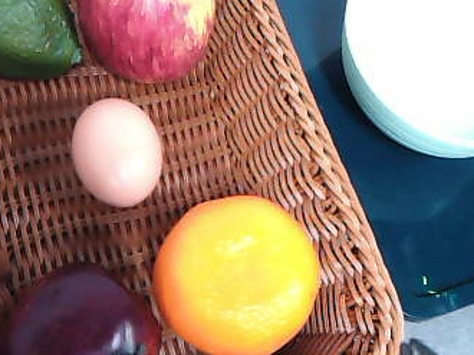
**Question:** Find the distance between the egg and the camera. Answer in millimetres. Roughly is fine. Digits only.
**Answer:** 314

**Question:** What gripper opening do I need for the egg? Answer in millimetres. Roughly is fine. Digits only.
**Answer:** 43

